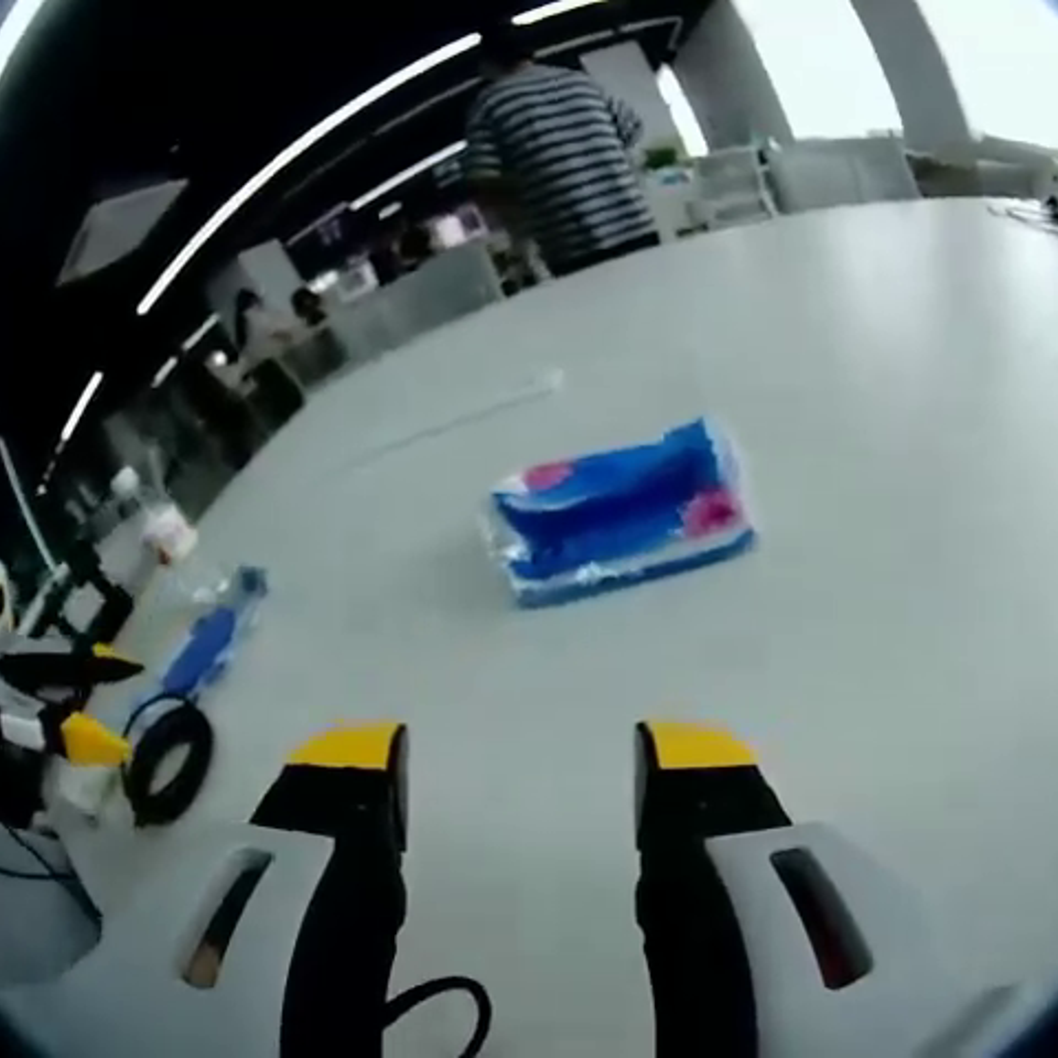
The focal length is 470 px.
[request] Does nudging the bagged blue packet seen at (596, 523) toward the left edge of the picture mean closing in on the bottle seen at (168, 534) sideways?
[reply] yes
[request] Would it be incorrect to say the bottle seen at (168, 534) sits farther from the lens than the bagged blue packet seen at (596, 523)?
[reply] no
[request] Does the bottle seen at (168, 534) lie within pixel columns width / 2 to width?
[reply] no
